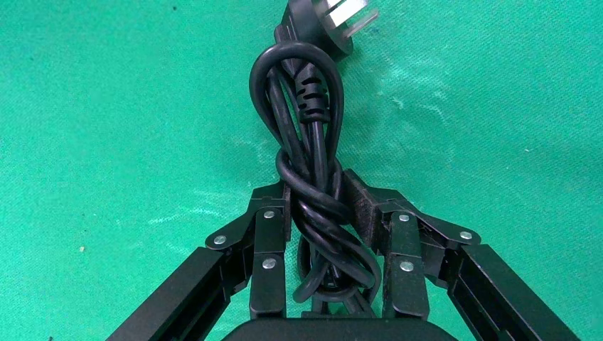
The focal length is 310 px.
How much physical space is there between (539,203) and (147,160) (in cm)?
19.7

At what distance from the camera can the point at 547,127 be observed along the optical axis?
0.138 meters

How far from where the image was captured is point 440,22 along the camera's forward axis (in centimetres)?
13.9

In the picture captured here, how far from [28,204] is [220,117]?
128 mm

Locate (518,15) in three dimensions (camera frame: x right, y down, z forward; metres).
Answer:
(0.094, -0.069, 0.133)

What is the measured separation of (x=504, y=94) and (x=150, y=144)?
0.175m

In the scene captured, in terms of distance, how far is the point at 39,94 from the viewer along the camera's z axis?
0.168 meters

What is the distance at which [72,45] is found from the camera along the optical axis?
16.2 centimetres

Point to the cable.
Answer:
(306, 106)

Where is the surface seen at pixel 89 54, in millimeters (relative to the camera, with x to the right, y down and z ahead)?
(-112, -63, 161)

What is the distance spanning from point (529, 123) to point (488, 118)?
0.058ft

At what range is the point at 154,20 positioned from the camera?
15.4 centimetres

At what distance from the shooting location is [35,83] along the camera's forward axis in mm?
167

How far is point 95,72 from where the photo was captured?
0.531 ft

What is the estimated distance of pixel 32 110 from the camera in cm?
17.0
